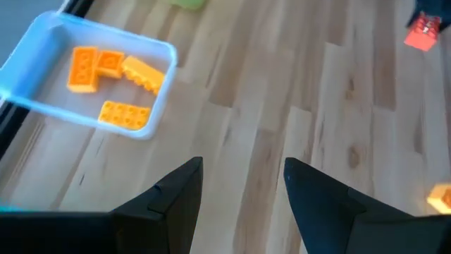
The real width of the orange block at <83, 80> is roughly 0.033m.
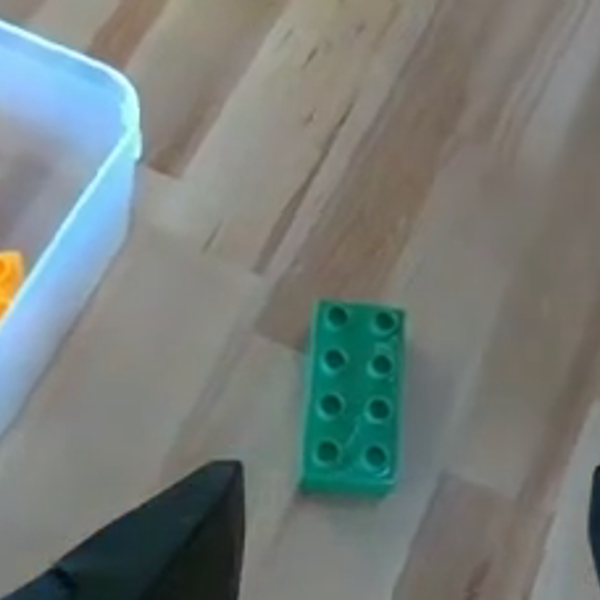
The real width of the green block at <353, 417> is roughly 0.031m.
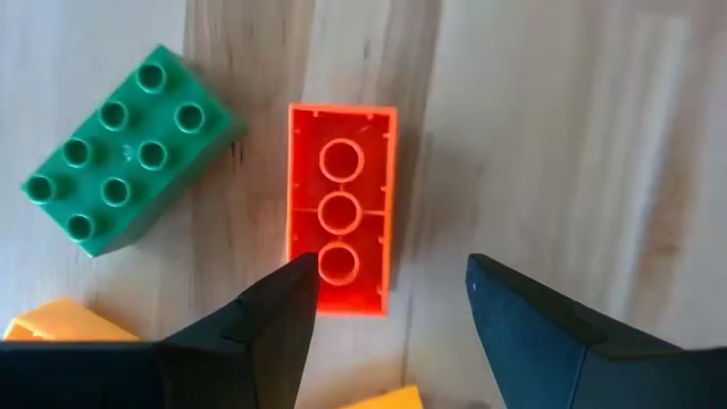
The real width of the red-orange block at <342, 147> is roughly 0.032m.
